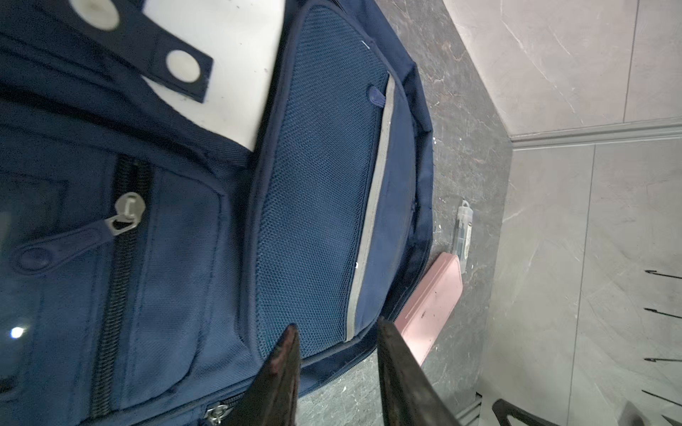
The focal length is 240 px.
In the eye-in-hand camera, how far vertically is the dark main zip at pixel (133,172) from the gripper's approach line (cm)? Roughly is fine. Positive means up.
5
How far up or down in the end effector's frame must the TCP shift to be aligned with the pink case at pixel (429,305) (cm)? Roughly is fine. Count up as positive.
-22
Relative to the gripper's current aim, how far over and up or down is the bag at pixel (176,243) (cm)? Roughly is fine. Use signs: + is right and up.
[-8, 2]
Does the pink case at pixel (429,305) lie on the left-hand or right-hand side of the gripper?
right
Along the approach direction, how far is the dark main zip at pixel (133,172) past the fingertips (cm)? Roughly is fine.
4
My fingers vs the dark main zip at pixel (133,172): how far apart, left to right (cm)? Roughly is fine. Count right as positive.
-9
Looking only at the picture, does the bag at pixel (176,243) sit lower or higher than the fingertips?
higher
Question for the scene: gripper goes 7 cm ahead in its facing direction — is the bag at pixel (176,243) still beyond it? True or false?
false
